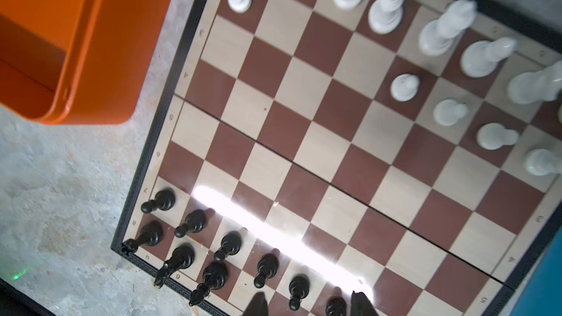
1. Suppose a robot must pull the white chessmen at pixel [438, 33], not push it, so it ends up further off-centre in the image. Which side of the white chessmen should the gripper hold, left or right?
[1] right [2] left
[1]
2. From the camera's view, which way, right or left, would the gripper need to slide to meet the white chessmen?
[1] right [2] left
[1]
